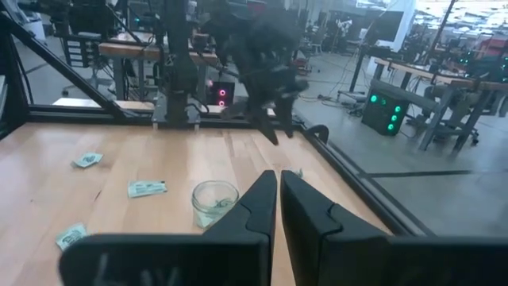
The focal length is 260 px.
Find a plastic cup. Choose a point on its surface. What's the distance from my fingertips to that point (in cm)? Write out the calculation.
Where the fingertips would meet: pixel (278, 186), depth: about 10.9 cm
Plastic cup: pixel (216, 195), depth: about 40.6 cm
Forward = object depth - fingertip depth = 40.6 - 10.9 = 29.7 cm
Right of the fingertips: about -6.9 cm
Down from the fingertips: about 6.4 cm
Distance = sqrt(forward^2 + right^2 + down^2) = sqrt(29.7^2 + (-6.9)^2 + 6.4^2) = 31.2 cm
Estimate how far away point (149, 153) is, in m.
0.559
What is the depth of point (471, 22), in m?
3.144
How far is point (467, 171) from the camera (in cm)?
281.5
